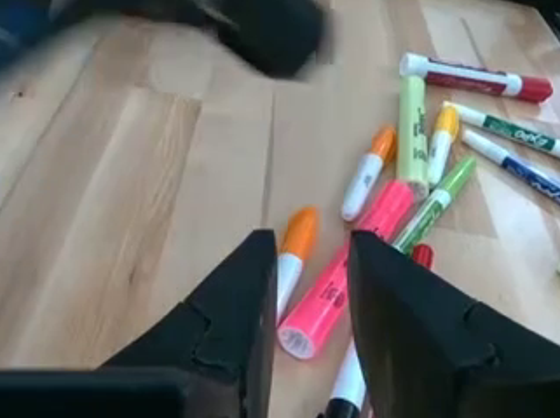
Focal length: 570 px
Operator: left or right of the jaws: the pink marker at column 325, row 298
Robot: right
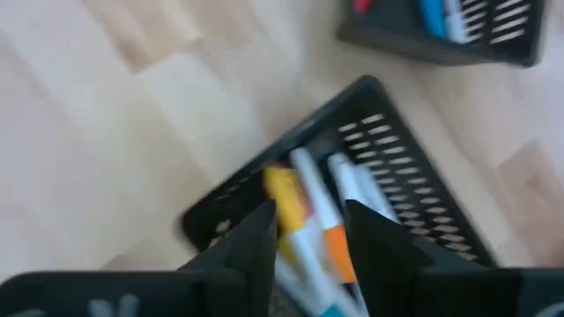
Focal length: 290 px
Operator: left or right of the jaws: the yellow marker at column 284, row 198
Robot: left
